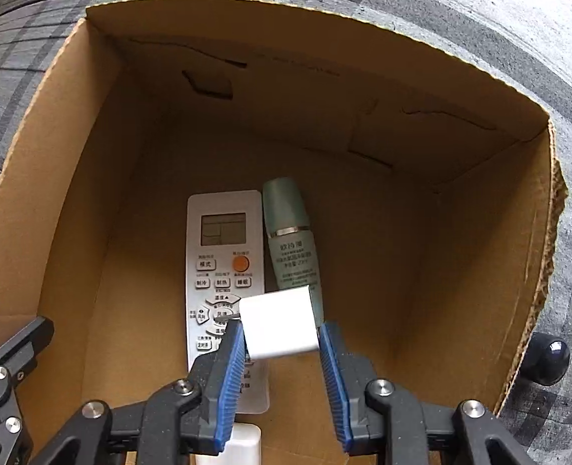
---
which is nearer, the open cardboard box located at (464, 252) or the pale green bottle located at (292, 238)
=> open cardboard box
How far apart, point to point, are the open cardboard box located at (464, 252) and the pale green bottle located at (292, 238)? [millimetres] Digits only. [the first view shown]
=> 94
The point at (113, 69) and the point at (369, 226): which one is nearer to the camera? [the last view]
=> point at (113, 69)
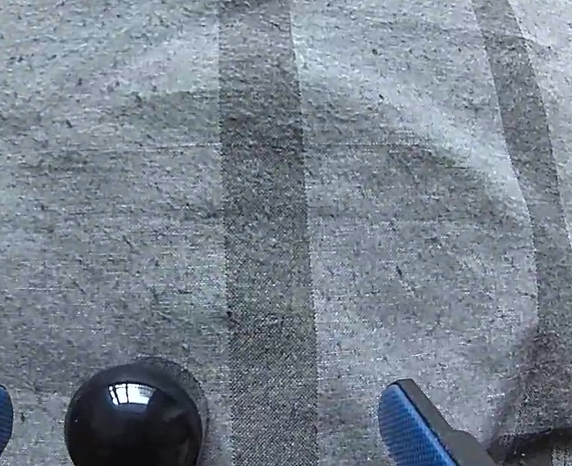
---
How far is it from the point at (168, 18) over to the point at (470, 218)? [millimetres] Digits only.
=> 135
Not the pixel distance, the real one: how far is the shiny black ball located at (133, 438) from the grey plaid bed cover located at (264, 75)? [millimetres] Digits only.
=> 125
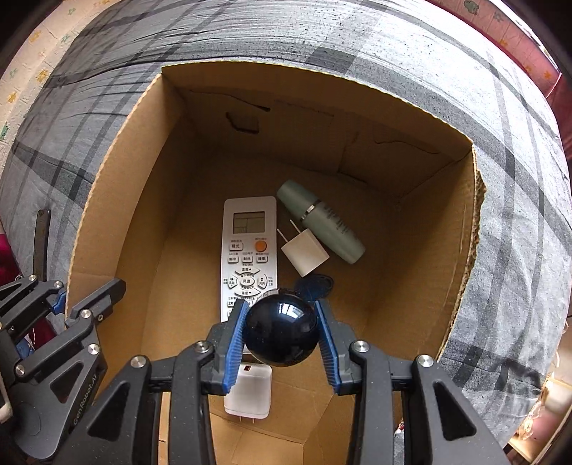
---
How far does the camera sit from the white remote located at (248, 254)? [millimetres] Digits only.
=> 180
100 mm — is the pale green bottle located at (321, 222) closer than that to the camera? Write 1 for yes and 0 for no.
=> 0
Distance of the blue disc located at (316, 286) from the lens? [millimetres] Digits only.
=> 188
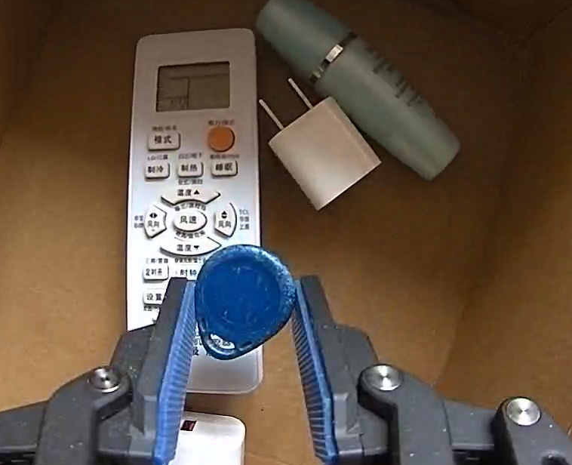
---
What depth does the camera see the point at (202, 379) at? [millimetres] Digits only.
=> 158
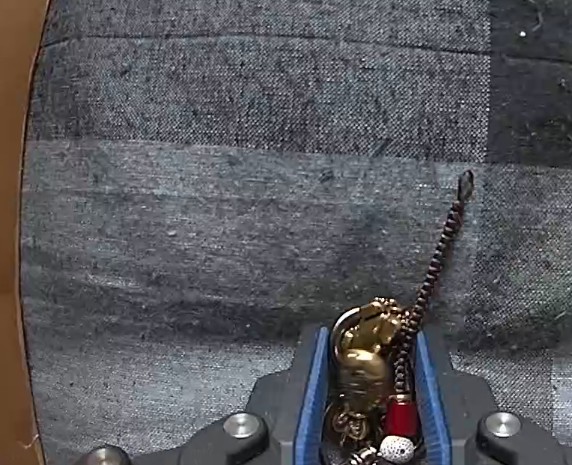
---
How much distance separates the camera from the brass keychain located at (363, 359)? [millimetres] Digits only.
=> 109
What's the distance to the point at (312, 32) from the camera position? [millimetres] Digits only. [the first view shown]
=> 100
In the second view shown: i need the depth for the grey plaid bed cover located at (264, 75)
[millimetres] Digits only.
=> 154
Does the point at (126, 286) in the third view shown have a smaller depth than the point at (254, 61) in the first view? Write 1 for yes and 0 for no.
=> 0
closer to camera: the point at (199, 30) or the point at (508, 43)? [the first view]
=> point at (199, 30)
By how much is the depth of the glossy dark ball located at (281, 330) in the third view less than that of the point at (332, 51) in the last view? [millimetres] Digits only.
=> 26
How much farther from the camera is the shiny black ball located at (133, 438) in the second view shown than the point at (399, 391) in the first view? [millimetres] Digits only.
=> 24
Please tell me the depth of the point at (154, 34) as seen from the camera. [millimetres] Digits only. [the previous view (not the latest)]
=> 164
